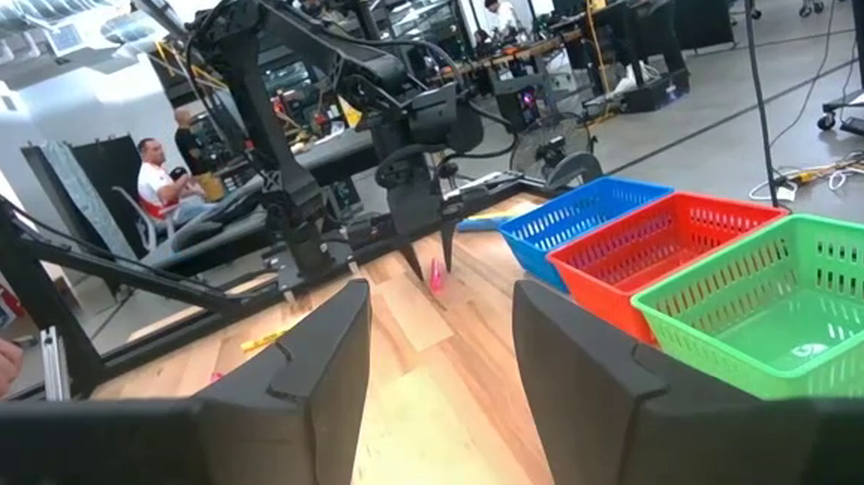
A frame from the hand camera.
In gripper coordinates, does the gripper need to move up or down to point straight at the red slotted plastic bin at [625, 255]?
To aim directly at the red slotted plastic bin at [625, 255], the end effector must shift, in its own frame, down.

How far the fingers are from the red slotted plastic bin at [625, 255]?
The distance separating the red slotted plastic bin at [625, 255] from the fingertips is 15.9 in.

